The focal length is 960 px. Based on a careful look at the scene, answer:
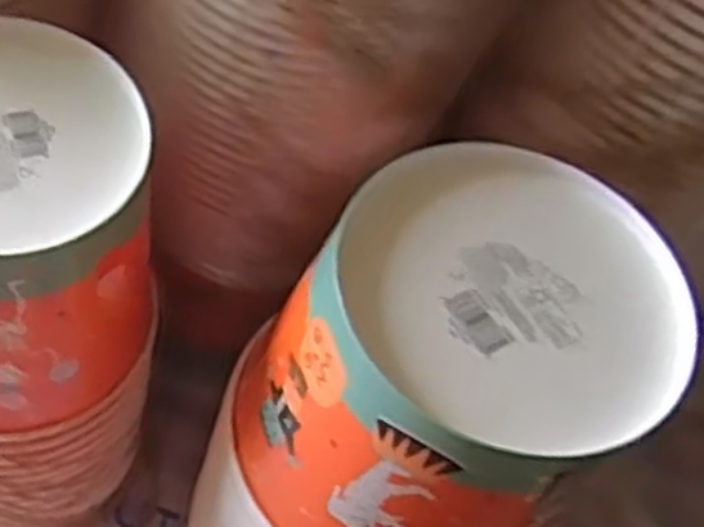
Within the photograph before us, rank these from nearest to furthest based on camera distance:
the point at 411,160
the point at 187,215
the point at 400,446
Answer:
the point at 400,446 → the point at 411,160 → the point at 187,215

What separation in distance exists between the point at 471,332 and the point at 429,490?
59mm

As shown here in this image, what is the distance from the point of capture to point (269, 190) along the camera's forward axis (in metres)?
0.48

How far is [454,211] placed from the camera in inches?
15.48

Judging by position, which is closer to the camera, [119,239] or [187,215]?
[119,239]

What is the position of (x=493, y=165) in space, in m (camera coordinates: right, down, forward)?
(0.052, -0.037, 0.404)

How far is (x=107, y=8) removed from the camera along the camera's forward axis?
0.48 m

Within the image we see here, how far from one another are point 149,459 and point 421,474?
313 mm

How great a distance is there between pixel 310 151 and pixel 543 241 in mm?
114

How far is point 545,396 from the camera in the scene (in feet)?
1.16

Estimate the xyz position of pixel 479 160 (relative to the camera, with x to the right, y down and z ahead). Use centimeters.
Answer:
(4.7, -3.9, 40.4)

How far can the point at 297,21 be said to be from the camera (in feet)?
1.33

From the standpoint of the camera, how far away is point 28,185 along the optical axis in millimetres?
393

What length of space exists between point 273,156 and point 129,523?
28.5cm

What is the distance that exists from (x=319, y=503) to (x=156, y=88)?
234 mm

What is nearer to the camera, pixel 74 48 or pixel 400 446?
pixel 400 446

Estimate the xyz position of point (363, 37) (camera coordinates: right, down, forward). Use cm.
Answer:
(0.2, -9.1, 41.5)

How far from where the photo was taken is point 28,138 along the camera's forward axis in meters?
0.41

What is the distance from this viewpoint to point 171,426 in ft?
2.03

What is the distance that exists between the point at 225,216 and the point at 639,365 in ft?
0.76

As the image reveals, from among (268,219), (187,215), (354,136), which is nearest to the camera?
(354,136)

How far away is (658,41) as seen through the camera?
0.41 meters

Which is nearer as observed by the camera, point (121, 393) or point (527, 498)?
point (527, 498)
